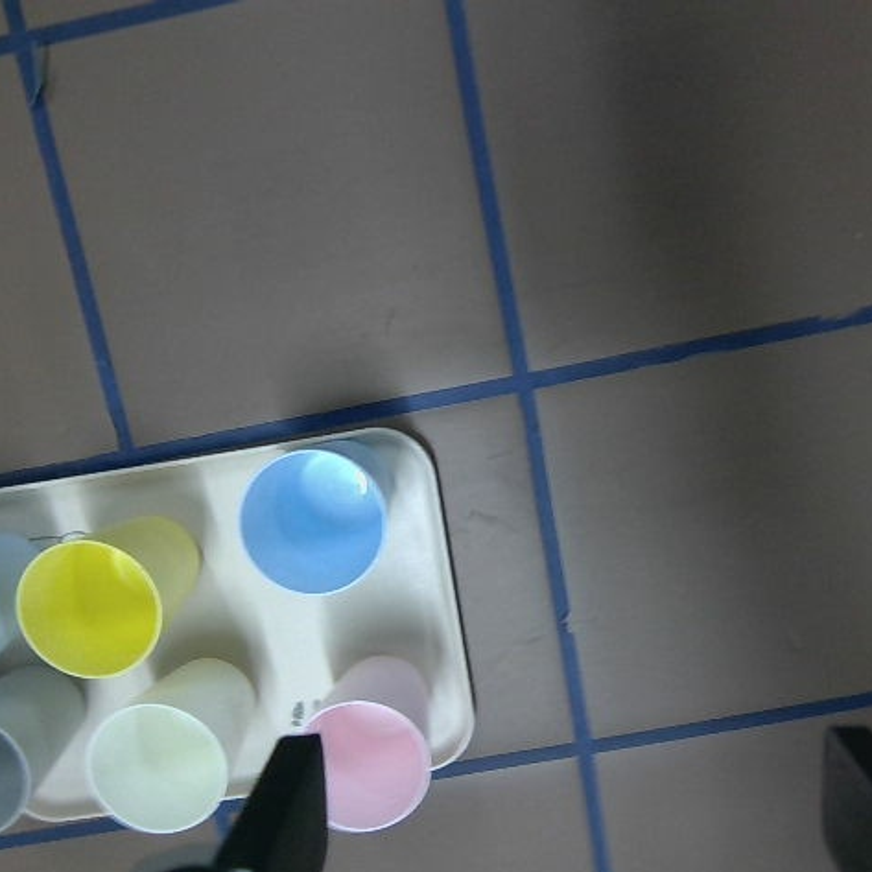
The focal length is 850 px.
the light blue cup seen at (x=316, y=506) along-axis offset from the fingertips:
33.9 centimeters.
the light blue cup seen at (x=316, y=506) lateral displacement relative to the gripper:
Left by 12.4 centimeters.
